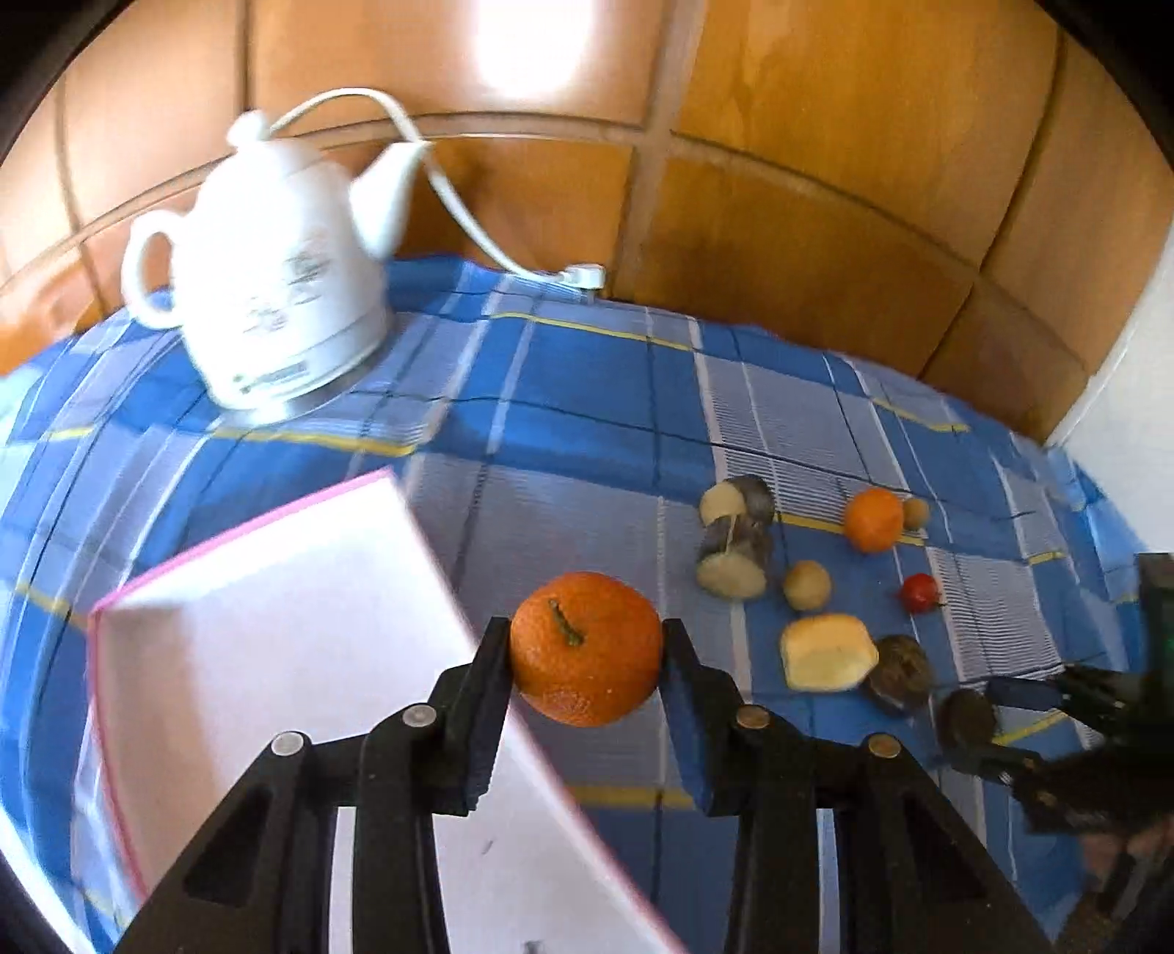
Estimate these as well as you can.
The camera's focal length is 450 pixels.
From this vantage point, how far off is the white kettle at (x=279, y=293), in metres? 0.186 metres or so.
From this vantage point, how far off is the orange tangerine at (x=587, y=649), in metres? 0.094 metres or so.
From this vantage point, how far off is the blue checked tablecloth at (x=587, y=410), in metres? 0.276 metres or so.
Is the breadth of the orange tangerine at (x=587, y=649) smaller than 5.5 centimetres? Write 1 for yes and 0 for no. 1
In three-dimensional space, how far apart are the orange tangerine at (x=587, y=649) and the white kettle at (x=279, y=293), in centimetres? Just about 24.4 centimetres.
